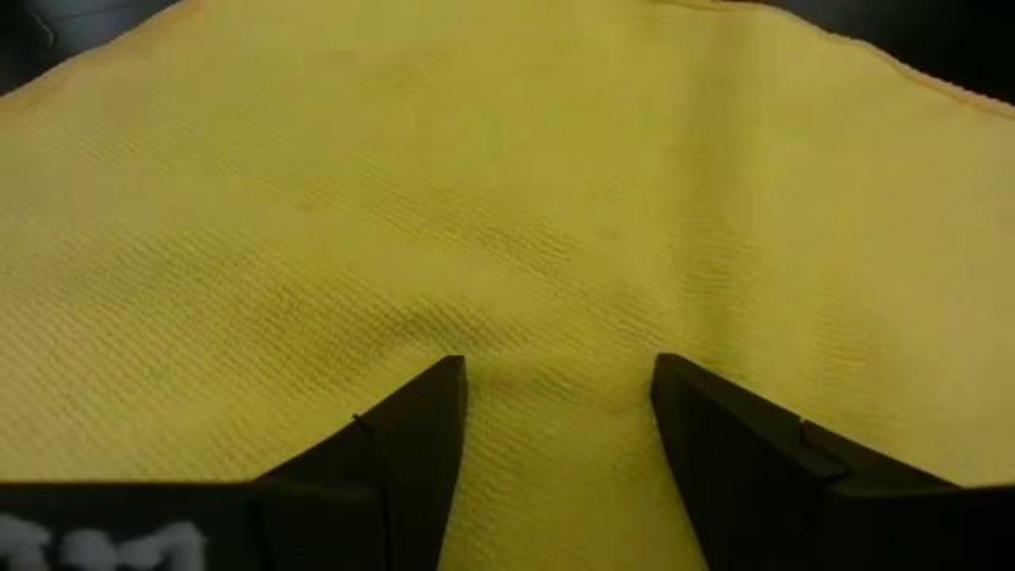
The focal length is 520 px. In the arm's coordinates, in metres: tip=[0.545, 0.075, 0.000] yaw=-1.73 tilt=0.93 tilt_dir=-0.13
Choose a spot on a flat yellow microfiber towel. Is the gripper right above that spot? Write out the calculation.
Flat yellow microfiber towel: at (524, 206)
Spot straight below the gripper: (560, 376)
Error right in the image ≈ -0.007 m
Error up in the image ≈ 0.044 m
Image right, in the arm's axes = (cos(yaw), sin(yaw)) = (cos(-1.73), sin(-1.73)) = (-0.159, -0.987)
Image up, in the arm's axes = (-sin(yaw), cos(yaw)) = (0.987, -0.159)
Move = error right × image right + error up × image up = -0.007 × (-0.159, -0.987) + 0.044 × (0.987, -0.159) = (0.045, 0.000) m
Target = tip + move = (0.545, 0.075) + (0.045, 0.000) = (0.590, 0.075) m
Distance to move = √(0.045² + 0.000²) = 0.045 m
Lined up (within 0.02 m)? 0.045 ≥ 0.02, so no
